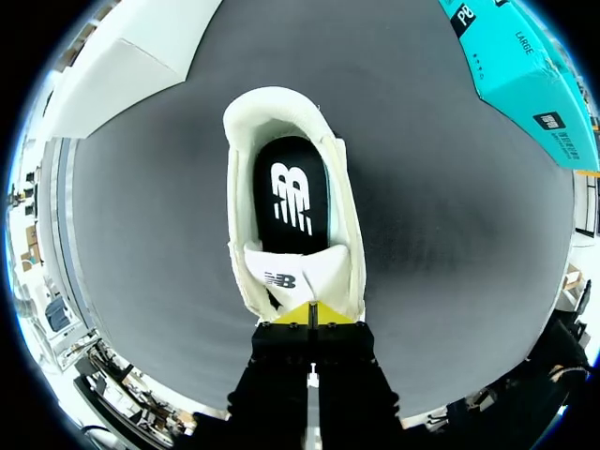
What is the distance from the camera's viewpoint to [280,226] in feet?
0.525

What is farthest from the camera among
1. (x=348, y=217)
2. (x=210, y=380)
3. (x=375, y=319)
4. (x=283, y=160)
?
(x=210, y=380)

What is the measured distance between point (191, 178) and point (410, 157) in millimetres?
241

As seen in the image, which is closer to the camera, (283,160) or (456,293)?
(283,160)

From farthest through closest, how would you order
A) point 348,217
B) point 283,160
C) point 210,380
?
point 210,380 → point 283,160 → point 348,217

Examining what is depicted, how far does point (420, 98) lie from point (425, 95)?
11 mm

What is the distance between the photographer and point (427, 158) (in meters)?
0.177

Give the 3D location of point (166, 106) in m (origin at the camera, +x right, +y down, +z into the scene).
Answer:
(-0.200, -0.168, 0.168)

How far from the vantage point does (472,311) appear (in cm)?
21.3

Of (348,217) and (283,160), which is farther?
(283,160)

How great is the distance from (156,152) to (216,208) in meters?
0.130

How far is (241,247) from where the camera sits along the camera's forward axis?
0.379 feet

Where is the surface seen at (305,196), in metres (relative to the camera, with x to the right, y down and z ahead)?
(-0.007, -0.027, 0.152)

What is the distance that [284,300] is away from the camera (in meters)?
0.118

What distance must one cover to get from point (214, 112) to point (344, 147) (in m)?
0.152

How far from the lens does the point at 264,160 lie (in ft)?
0.480

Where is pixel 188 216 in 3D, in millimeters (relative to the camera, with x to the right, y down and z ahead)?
(-147, -17, 197)

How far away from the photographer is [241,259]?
11.4 cm

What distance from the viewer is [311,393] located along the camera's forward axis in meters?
0.243

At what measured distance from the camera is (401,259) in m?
0.199

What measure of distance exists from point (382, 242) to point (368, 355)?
0.146 meters

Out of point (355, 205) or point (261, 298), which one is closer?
point (261, 298)

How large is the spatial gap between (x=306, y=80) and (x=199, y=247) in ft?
0.732
